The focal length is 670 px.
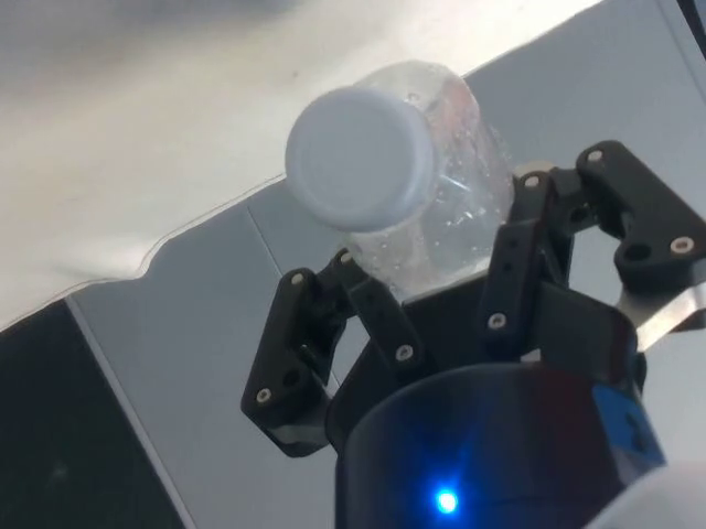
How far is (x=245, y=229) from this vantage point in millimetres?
1197

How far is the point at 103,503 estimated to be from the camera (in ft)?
3.72

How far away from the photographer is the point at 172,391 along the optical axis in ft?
4.13

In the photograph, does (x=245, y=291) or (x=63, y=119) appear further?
(x=245, y=291)

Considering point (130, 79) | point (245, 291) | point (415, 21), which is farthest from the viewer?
point (245, 291)

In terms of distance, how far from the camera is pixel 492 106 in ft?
3.64

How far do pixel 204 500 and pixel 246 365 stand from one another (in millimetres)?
275

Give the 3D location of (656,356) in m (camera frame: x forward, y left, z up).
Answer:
(1.128, -0.503, -0.134)

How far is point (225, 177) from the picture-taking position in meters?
0.49

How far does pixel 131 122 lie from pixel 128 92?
0.116 ft

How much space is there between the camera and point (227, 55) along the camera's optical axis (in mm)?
260

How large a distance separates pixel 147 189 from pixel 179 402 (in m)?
0.92

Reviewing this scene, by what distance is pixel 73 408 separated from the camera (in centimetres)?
115.9

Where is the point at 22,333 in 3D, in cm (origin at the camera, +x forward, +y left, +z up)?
(112.7, 55.4, -9.5)

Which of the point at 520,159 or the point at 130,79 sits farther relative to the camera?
the point at 520,159

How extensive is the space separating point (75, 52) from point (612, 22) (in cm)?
106.3

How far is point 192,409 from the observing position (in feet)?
4.13
